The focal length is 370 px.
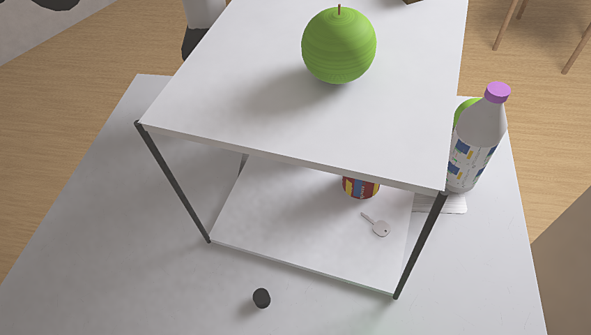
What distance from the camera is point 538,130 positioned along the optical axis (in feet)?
5.96

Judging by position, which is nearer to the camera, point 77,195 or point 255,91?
point 255,91

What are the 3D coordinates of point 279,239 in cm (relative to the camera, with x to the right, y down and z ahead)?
(-2.7, 11.8, 61.4)

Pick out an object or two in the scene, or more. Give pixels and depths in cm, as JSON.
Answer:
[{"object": "cap", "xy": [261, 298], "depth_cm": 55.0}, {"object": "bottle", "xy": [477, 137], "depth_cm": 54.1}, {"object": "key", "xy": [378, 226], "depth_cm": 61.1}]

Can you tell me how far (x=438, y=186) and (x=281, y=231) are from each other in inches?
13.59

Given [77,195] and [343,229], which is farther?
[77,195]

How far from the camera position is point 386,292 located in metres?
0.56

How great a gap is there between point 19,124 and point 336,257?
2268 mm

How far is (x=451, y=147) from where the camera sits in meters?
0.60

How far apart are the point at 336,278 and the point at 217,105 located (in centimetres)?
32.9

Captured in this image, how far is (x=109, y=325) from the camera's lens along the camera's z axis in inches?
22.22

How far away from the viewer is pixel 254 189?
676 mm

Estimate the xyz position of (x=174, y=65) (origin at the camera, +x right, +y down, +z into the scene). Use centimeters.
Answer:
(-75.9, -64.1, 233.0)

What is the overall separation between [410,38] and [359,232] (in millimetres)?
311

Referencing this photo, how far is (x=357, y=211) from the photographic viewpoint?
2.077 feet

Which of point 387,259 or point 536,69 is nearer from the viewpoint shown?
point 387,259

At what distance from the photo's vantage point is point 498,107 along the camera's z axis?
514mm

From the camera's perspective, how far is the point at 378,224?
2.011ft
